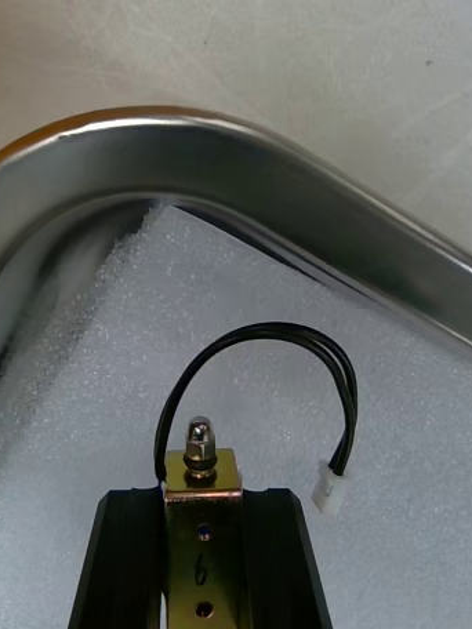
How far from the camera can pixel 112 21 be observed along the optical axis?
0.298 ft

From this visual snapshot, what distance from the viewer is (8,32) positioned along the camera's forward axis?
0.297ft

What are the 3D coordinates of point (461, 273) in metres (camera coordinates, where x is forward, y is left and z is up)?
(0.081, -0.033, 0.006)

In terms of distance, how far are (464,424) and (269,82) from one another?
0.284 ft

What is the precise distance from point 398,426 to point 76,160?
0.093 metres

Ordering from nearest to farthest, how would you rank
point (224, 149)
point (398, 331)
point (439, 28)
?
point (224, 149) → point (439, 28) → point (398, 331)

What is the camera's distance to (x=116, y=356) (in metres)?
0.114

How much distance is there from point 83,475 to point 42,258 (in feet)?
0.197

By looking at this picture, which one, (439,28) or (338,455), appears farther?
(338,455)

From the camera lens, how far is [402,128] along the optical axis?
0.102 meters

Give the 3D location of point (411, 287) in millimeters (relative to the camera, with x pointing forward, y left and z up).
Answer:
(82, -26, 4)

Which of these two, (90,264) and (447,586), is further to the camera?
(447,586)

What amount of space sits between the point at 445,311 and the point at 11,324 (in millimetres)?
74

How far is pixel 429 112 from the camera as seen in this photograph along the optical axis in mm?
101

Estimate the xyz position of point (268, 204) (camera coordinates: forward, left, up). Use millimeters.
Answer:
(75, -4, 15)

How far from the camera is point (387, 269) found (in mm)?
80

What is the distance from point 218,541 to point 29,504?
56 millimetres

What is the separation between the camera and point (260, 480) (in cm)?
13.2

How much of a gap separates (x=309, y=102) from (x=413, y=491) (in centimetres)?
9.3

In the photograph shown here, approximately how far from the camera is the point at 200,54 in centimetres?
9.4

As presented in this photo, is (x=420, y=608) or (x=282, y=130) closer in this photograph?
(x=282, y=130)

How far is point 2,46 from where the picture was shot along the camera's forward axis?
3.60 inches

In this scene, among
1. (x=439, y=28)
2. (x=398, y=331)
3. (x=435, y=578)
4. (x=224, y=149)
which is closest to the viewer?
(x=224, y=149)
